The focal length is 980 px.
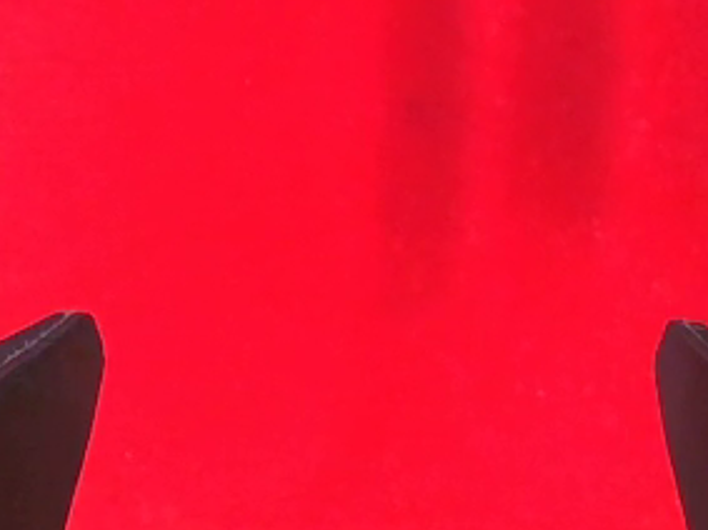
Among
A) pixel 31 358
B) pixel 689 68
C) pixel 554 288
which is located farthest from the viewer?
pixel 554 288

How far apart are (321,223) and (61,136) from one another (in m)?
0.087

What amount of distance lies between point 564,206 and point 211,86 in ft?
0.369

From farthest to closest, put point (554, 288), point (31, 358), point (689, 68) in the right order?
point (554, 288)
point (689, 68)
point (31, 358)

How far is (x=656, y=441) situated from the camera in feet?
0.973

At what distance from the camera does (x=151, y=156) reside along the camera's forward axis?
30.6 cm

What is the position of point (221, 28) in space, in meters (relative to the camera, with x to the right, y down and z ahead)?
(-0.040, -0.072, 0.295)

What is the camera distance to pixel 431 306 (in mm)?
304

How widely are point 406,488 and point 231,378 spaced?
0.220ft

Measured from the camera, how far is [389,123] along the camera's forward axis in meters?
0.295

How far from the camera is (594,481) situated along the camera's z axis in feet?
0.996

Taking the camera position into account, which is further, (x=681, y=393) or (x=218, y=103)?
(x=218, y=103)

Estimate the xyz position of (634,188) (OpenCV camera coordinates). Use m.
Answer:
(0.081, -0.022, 0.281)

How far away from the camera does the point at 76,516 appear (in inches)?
13.89

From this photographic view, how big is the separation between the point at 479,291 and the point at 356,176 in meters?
0.051

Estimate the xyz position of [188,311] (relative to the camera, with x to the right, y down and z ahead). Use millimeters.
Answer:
(-53, 15, 316)

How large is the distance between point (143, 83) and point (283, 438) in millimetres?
123

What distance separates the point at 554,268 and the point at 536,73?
5.8 cm

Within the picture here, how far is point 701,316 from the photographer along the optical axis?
11.21 inches

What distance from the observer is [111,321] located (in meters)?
0.318

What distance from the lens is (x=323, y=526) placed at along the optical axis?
33.0cm

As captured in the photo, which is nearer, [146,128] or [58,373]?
[58,373]

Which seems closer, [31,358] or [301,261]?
[31,358]
